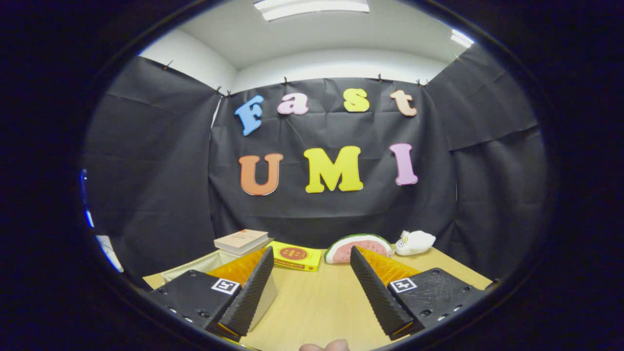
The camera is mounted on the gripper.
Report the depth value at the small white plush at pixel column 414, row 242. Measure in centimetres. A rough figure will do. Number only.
56

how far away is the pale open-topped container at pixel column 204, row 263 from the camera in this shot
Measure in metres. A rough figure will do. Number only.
0.33

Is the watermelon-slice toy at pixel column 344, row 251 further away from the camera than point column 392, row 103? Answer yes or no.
no

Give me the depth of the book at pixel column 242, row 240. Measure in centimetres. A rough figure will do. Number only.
64

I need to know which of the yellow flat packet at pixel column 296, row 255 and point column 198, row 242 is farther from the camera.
point column 198, row 242

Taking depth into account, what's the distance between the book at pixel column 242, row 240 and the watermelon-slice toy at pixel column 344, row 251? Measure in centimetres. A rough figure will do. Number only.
49

